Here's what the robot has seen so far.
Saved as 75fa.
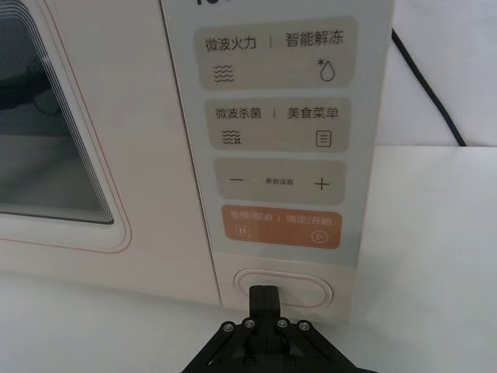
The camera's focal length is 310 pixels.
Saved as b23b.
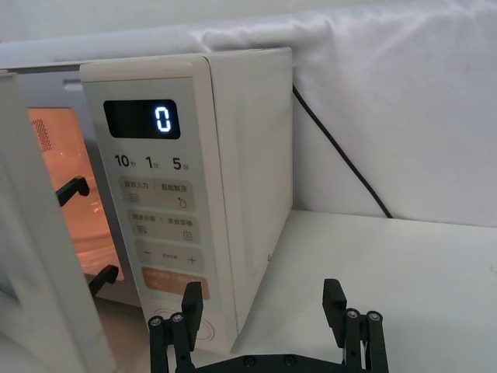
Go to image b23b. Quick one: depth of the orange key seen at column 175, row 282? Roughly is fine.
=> It's 24 centimeters away.
